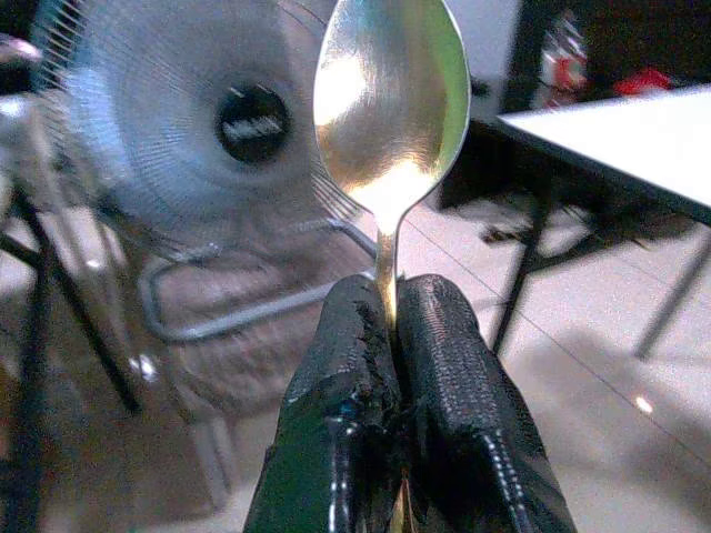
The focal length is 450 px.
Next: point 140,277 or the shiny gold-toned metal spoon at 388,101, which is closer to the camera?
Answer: The shiny gold-toned metal spoon at 388,101
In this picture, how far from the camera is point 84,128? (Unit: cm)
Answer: About 51cm
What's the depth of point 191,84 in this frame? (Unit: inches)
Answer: About 20in
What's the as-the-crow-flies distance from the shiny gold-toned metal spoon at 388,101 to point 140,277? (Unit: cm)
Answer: About 70cm
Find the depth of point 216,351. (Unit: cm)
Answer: About 61cm
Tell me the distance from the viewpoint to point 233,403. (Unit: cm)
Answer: About 63cm
